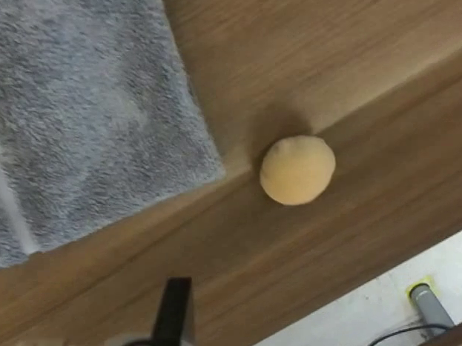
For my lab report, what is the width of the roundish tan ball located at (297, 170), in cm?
I'd say 5.0 cm.
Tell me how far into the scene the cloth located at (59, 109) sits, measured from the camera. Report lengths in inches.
Its depth is about 12.0 in.
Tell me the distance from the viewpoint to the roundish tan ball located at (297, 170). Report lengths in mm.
That's 356 mm.
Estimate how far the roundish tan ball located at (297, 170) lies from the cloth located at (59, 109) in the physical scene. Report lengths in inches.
roughly 5.9 in
